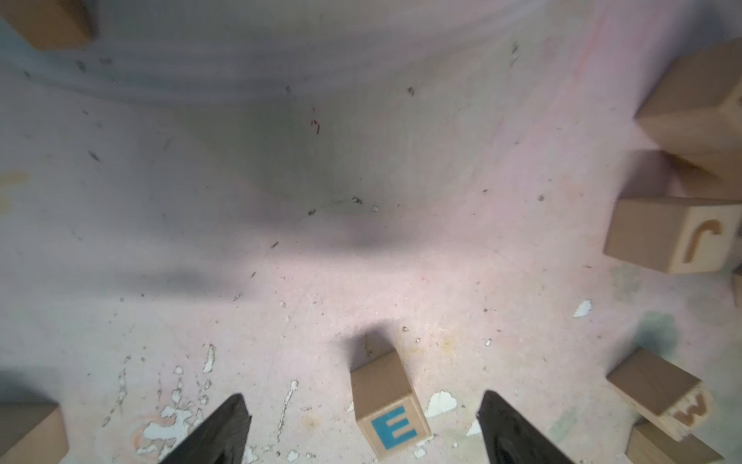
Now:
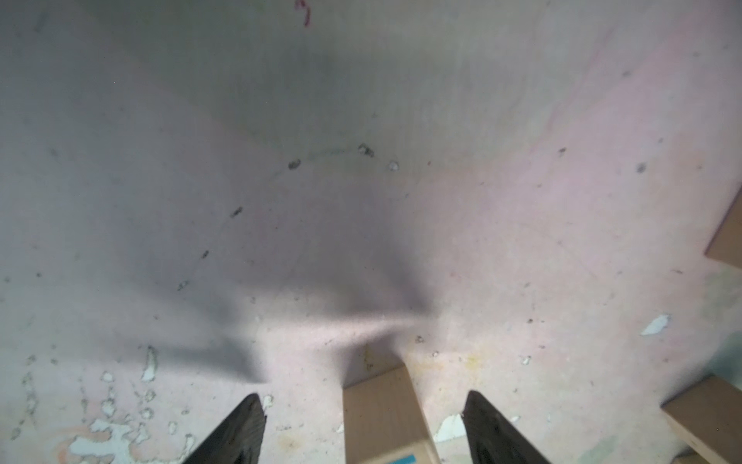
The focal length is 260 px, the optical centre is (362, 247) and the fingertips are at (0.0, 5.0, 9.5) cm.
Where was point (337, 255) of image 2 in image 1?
[341, 270]
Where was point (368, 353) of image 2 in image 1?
[367, 342]
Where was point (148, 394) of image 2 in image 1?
[206, 383]
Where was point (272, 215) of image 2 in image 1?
[297, 245]
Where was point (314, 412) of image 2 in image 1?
[329, 393]
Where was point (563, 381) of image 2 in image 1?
[521, 359]
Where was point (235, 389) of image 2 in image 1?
[270, 377]
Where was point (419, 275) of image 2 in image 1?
[400, 280]
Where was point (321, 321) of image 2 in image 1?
[332, 318]
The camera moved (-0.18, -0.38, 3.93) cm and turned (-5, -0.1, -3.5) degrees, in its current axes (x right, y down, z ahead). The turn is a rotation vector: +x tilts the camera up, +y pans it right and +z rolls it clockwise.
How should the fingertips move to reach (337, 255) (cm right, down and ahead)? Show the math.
Same point in image 1: (341, 270)
Lens distortion: small
With the camera's turn undone = (341, 270) rotated by (5, 0.1, 3.5) degrees = (341, 246)
Disparity in y = 246 − 255 = -9 px, too small to triangulate
Depth ≈ 8.5 cm
Right of the camera = (x − centre x) × depth / focal length = (337 − 362) × 8.5 / 260 = -0.8 cm
Down from the camera = (y − centre y) × depth / focal length = (255 − 247) × 8.5 / 260 = 0.3 cm
Offset = (right, down, depth) − fingertips = (-0.8, 0.3, 8.5) − (0.0, 5.0, 9.5) = (-0.8, -4.7, -1.0) cm
Is that point where the fingertips would close? no
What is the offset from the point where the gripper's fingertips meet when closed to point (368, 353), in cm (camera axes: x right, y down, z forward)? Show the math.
Same point in image 1: (367, 342)
Lens distortion: small
With the camera's turn undone = (367, 342) rotated by (5, 0.1, 3.5) degrees = (362, 317)
Disparity in y = 317 − 353 = -36 px
Pixels from centre = 317 − 247 = 70 px
Depth = (focal length × move down − pixels from centre × move ahead) / disparity = (260 × (-0.38) − 70 × 3.93) / (-36) = (-98.8 − 275.1) / (-36) = -373.9 / (-36) = 10.4 cm
Right of the camera ≈ 0.2 cm
Down from the camera ≈ 4.0 cm
Offset = (right, down, depth) − fingertips = (0.2, 4.0, 10.4) − (0.0, 5.0, 9.5) = (0.2, -1.0, 0.9) cm
Is that point where the fingertips would close? maybe
